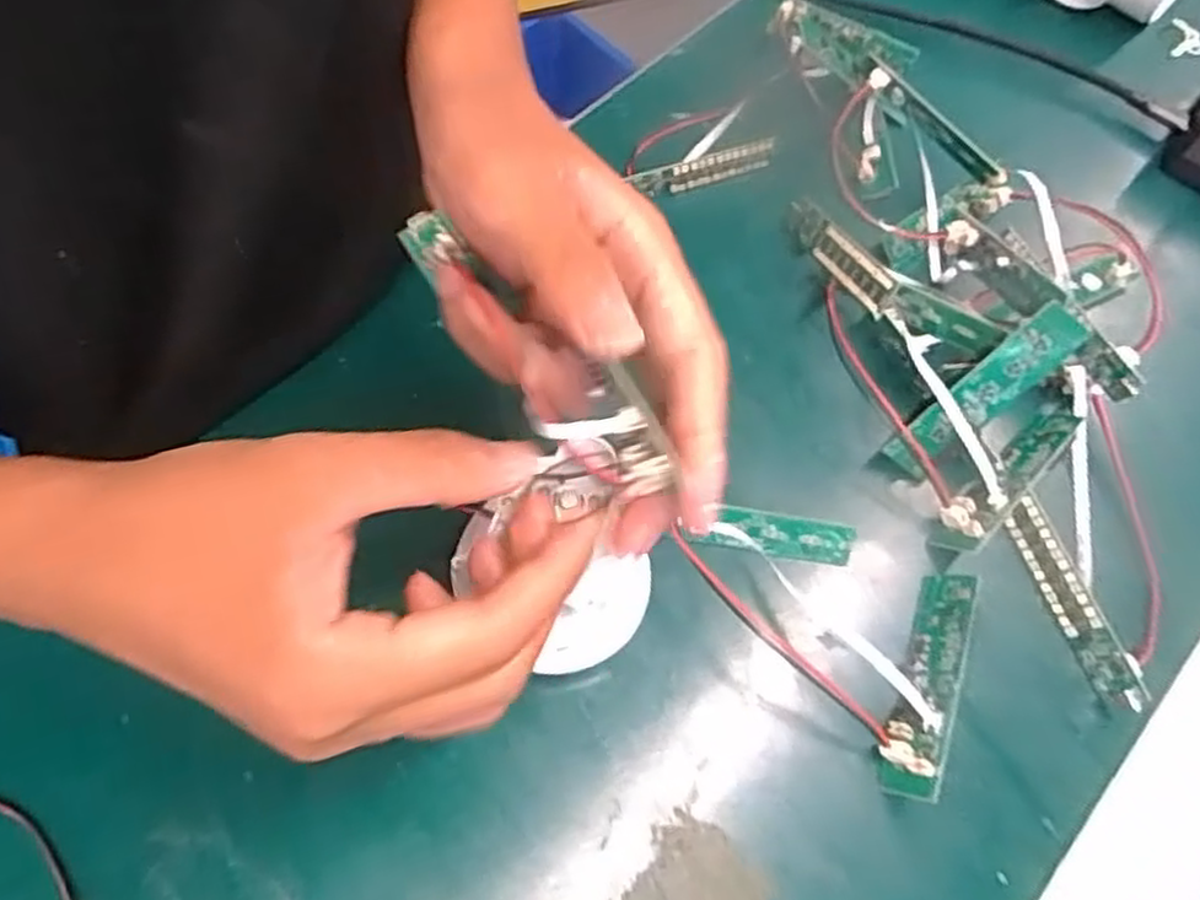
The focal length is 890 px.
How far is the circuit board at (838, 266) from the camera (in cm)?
38.5
